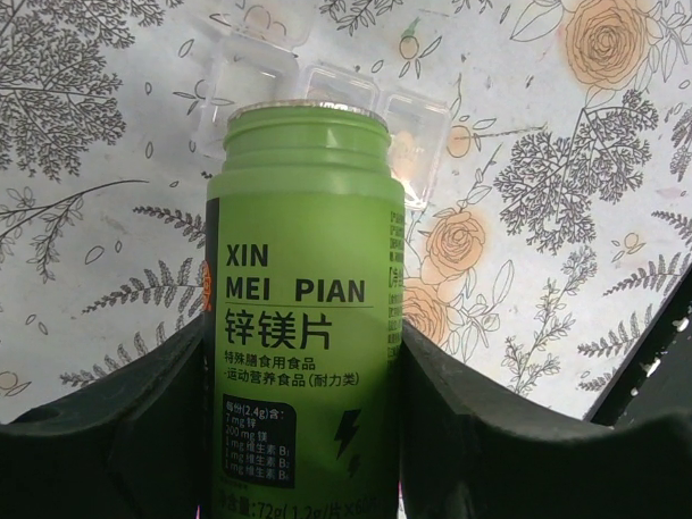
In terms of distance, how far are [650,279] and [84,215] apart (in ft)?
0.839

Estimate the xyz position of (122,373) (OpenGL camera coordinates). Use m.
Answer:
(-0.044, -0.022, -0.093)

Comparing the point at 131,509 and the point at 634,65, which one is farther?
the point at 634,65

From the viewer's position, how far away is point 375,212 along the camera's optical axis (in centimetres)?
10.6

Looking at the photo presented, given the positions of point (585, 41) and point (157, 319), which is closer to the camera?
point (157, 319)

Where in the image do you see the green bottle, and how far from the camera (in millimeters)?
(307, 283), 99 millimeters

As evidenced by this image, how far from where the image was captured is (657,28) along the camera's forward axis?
22.0 cm

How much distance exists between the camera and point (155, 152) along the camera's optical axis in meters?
0.173

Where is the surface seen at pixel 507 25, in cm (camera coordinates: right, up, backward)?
(6.4, 9.4, -20.1)

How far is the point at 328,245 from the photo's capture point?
0.328ft

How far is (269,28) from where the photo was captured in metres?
0.176

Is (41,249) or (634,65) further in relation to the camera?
(634,65)

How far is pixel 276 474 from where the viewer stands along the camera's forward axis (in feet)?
0.320

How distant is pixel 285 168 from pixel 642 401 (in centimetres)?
24.8

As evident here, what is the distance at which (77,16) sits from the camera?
158 mm

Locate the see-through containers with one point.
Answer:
(326,83)

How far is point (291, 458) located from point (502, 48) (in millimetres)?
179

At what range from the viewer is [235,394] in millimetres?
101

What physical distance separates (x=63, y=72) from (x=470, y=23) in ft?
0.502
